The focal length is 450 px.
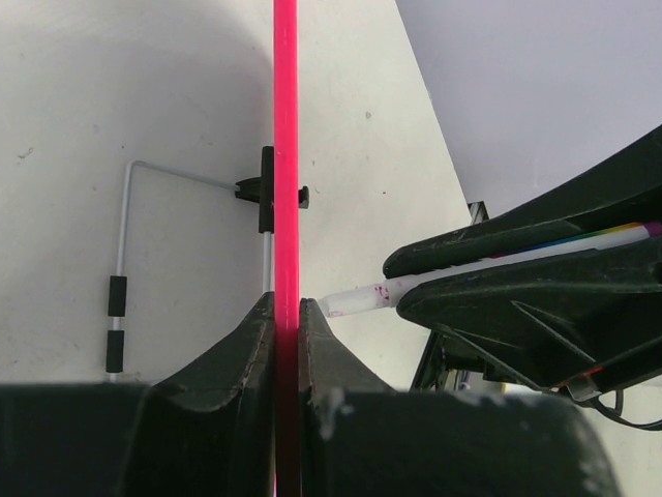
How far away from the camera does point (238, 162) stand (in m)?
0.376

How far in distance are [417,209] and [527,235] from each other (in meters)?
0.502

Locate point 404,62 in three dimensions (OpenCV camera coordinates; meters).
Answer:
(0.103, -0.261, 0.638)

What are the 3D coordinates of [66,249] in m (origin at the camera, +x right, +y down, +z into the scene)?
(-0.159, 0.000, 0.260)

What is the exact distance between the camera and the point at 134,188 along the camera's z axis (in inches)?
11.71

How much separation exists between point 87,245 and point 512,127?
0.664 metres

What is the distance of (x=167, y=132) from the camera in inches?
12.60

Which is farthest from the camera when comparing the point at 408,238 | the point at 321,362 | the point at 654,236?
the point at 408,238

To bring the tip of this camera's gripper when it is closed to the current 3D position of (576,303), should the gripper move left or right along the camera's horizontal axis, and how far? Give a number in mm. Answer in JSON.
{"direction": "right", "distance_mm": 98}

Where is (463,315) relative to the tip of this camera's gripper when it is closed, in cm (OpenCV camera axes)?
(5.8, 0.4, 0.4)

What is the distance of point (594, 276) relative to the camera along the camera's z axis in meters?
0.143

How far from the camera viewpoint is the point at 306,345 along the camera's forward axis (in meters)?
0.099

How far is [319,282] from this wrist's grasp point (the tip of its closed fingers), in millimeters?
311

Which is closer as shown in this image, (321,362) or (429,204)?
(321,362)

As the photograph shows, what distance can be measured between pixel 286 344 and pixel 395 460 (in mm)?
85

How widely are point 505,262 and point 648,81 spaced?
62.2 centimetres

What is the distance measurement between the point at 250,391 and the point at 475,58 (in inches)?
28.17

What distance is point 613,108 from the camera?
649mm

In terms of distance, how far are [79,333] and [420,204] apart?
1.647 feet

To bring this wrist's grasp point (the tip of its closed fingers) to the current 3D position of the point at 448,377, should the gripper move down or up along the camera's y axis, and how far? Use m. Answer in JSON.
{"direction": "down", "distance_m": 0.176}

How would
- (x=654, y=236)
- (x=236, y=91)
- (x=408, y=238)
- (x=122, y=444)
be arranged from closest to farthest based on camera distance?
1. (x=122, y=444)
2. (x=654, y=236)
3. (x=236, y=91)
4. (x=408, y=238)

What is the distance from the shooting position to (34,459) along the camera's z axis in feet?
0.096

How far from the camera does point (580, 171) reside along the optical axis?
733mm

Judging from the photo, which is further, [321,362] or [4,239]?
[4,239]

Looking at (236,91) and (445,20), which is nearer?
(236,91)

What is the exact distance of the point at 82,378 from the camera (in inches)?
10.39

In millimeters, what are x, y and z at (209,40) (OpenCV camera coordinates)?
(-98, -166, 354)
